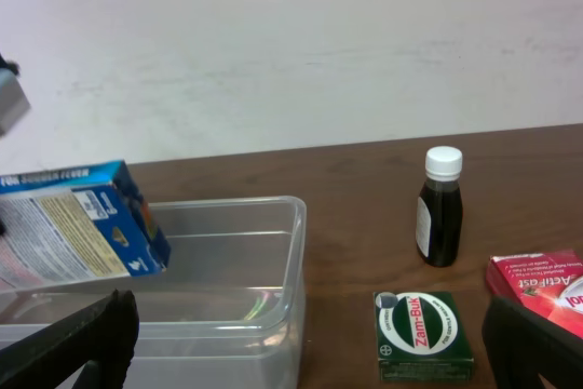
[request] If the image were cropped to keep only x >= width / 2, would the bottle @ (x=438, y=214) be cut out?
[reply] no
[request] If every pixel's y were replaced by height minus y, which side would the bottle @ (x=438, y=214) land on, left or right?
[reply] right
[request] Is a right pan the correct fix for the red box @ (x=546, y=280) being off-centre?
[reply] yes
